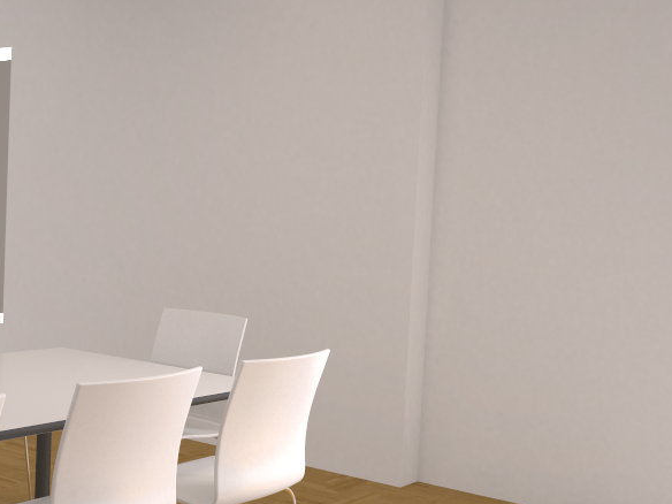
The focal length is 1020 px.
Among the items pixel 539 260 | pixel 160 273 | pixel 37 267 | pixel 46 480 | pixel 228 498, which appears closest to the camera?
pixel 228 498

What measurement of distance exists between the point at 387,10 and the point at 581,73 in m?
1.04

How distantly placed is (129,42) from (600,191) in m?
3.06

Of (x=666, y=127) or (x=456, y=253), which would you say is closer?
(x=666, y=127)

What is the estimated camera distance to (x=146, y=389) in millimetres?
2641

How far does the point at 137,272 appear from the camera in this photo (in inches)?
248

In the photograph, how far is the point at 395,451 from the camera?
5.29 m

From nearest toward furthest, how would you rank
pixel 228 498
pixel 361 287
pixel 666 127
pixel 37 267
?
pixel 228 498 < pixel 666 127 < pixel 361 287 < pixel 37 267

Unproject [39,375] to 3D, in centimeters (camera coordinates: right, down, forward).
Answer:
(-111, 47, 375)

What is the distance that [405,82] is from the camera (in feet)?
17.3

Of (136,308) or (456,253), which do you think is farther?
(136,308)

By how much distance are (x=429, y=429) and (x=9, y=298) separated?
10.6ft

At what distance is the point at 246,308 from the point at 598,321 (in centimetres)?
196

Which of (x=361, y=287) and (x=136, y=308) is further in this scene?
(x=136, y=308)

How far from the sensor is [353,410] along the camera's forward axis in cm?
543

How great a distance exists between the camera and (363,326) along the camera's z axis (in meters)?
5.40

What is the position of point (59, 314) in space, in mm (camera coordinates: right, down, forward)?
(-1849, 419, 6681)

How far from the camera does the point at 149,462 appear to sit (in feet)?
9.13

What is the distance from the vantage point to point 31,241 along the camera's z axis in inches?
269

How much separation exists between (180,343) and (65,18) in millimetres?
3126

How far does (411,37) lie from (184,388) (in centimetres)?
295

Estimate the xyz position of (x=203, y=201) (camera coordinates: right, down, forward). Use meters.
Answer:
(-0.79, -0.30, 6.00)

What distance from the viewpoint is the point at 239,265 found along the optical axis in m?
5.84
